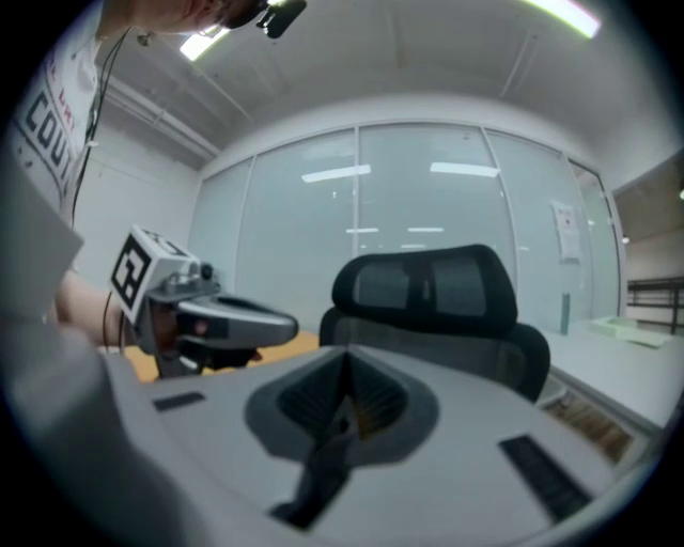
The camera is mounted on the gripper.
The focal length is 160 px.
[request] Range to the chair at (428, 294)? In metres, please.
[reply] 0.296 metres
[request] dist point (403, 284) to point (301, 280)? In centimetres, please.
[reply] 87.0 centimetres
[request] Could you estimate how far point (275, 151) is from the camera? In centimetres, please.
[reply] 132.7 centimetres
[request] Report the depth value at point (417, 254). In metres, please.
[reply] 0.345 metres
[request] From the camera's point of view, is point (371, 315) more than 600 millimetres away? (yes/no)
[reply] No
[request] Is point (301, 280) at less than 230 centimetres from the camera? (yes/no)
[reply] Yes
